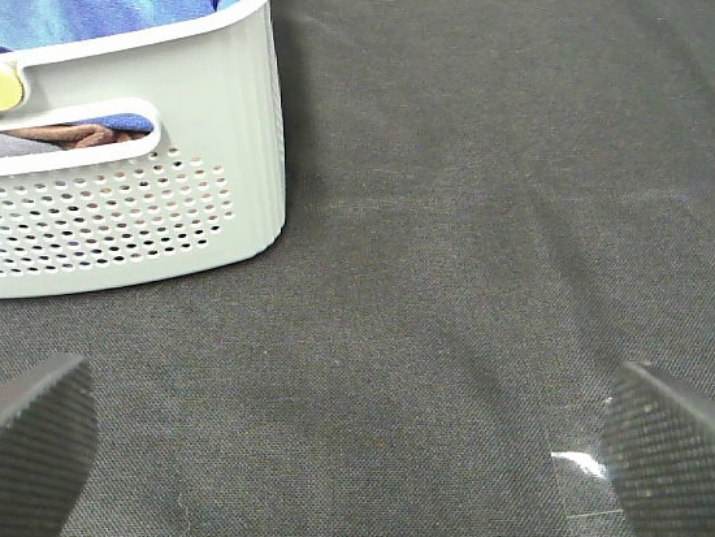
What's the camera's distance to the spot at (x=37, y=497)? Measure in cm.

10.1 centimetres

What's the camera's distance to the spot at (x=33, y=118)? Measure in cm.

30.0 centimetres

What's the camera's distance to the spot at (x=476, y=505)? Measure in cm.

35.0 centimetres

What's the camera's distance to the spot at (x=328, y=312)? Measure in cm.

42.3 centimetres

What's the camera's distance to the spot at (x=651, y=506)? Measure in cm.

10.9 centimetres

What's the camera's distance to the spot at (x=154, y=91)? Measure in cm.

30.7 centimetres

